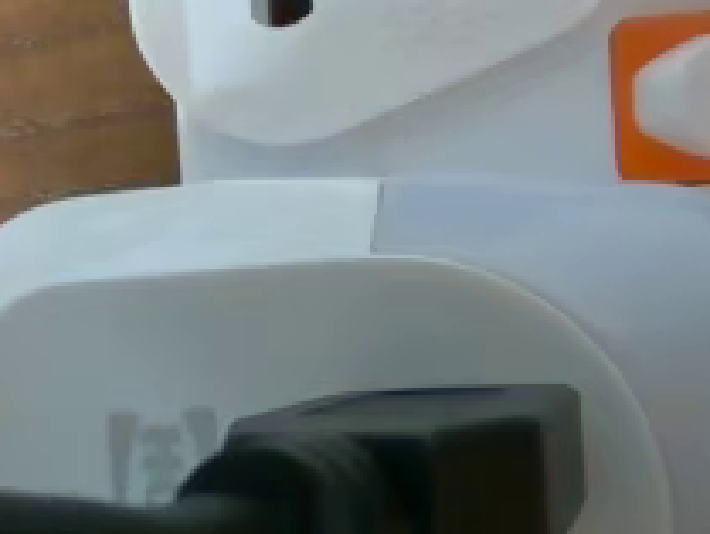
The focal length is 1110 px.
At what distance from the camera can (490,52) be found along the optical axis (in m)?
0.104

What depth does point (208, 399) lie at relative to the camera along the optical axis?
0.077m

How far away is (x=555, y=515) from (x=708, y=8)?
6.2 cm

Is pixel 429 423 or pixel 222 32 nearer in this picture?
pixel 429 423

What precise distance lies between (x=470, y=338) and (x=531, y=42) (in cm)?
3.9

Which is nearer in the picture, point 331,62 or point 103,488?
point 103,488

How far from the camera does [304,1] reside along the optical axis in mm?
107

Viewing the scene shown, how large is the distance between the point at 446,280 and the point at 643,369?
0.043 ft

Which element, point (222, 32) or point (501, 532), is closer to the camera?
point (501, 532)

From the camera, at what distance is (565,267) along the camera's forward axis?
76 mm

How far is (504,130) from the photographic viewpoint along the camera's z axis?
105 mm

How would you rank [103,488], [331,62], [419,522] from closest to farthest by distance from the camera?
[419,522] < [103,488] < [331,62]

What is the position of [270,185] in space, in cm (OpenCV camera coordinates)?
(-0.7, -0.6, 8.2)

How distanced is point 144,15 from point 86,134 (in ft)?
0.121

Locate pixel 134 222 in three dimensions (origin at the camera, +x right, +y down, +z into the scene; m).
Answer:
(-0.017, -0.003, 0.082)

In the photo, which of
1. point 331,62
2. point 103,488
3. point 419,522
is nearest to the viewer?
point 419,522

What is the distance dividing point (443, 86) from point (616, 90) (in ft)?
0.049

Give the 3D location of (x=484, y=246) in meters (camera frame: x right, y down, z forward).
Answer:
(0.008, -0.001, 0.076)

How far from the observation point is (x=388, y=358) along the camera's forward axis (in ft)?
0.244

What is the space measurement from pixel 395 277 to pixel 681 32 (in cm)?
4.4

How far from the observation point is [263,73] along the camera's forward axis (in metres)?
0.108

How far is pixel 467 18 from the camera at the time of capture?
10.4 cm

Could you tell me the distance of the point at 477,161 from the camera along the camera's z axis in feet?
0.348
